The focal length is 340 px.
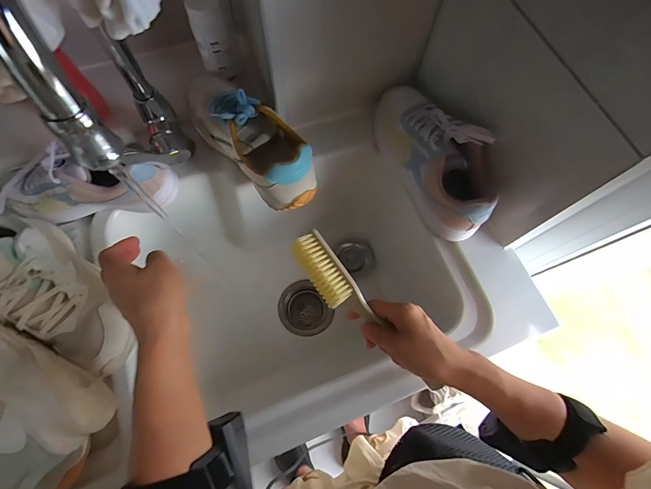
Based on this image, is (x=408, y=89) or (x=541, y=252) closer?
(x=408, y=89)

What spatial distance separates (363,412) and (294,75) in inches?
20.11

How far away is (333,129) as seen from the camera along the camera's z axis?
0.628 meters

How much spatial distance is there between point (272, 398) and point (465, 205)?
1.431 ft

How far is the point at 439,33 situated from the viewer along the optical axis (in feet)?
1.466

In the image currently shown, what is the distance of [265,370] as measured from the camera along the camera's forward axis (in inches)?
23.58

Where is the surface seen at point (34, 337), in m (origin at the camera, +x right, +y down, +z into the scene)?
(-0.324, 0.103, 0.380)

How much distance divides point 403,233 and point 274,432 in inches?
15.30

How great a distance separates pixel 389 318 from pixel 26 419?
0.342 metres

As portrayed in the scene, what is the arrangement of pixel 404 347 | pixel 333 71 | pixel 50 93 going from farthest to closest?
pixel 333 71, pixel 404 347, pixel 50 93

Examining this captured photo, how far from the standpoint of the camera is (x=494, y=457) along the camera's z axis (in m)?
0.411

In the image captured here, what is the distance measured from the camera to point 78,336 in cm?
38.2

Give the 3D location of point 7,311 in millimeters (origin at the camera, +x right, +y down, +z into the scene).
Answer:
(-343, 72, 367)

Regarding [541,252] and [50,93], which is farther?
[541,252]

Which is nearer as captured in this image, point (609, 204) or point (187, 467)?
point (187, 467)

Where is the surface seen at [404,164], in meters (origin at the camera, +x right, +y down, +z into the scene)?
(0.110, -0.111, 0.471)

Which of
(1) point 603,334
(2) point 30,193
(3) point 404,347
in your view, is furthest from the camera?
(1) point 603,334

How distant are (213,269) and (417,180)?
0.390 meters

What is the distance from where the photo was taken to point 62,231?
0.481m

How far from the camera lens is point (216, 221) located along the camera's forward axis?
0.617m

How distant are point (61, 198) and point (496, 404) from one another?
0.565m

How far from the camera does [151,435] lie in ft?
0.777

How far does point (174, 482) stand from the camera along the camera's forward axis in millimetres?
228
